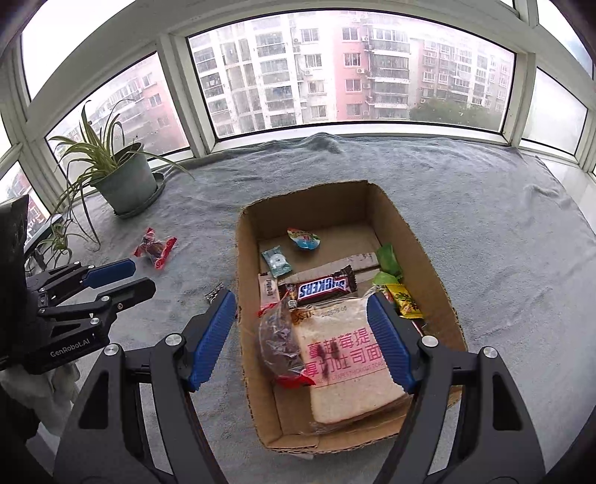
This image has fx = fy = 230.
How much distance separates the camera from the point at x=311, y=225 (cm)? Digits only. 30.3
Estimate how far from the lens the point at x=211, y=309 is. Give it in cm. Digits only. 9.1
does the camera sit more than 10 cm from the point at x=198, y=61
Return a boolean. True
